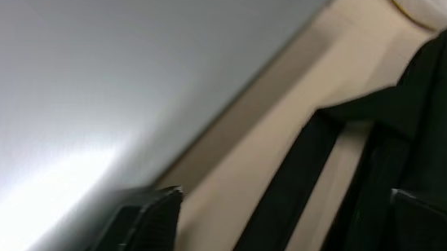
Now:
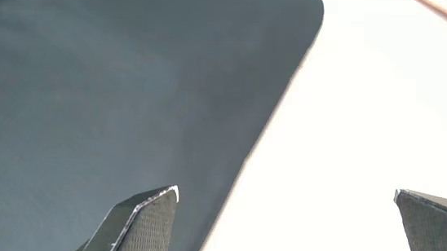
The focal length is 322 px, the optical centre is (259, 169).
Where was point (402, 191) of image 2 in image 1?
on the gripper
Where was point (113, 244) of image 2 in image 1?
on the gripper
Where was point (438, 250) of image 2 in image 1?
on the gripper
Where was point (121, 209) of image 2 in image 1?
on the gripper
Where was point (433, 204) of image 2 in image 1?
on the gripper
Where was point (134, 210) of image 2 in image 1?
on the gripper
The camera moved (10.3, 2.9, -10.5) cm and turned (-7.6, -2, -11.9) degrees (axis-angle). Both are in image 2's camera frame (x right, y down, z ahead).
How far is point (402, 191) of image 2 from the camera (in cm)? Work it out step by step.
Same point in image 1: it moves with the camera, so can't triangulate
Depth: about 10.1 cm
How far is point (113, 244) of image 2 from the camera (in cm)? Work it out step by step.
Same point in image 1: it moves with the camera, so can't triangulate
Depth: about 6.5 cm
